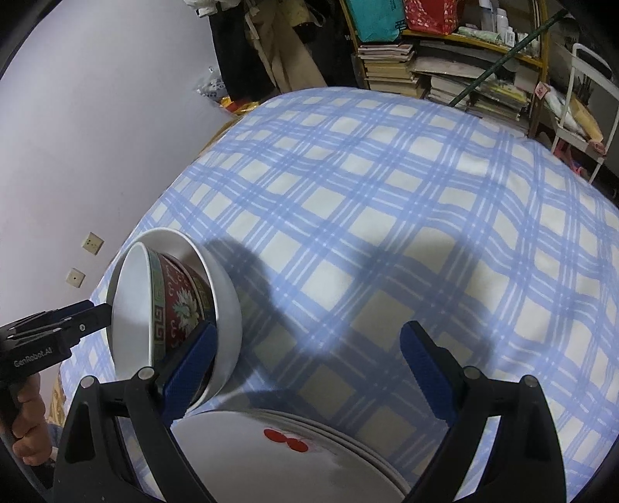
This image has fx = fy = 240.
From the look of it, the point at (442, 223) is 6.0 in from the camera.
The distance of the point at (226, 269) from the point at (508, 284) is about 8.7 in.
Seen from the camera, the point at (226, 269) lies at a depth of 7.8 in.
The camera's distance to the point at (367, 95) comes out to 10.9 in.
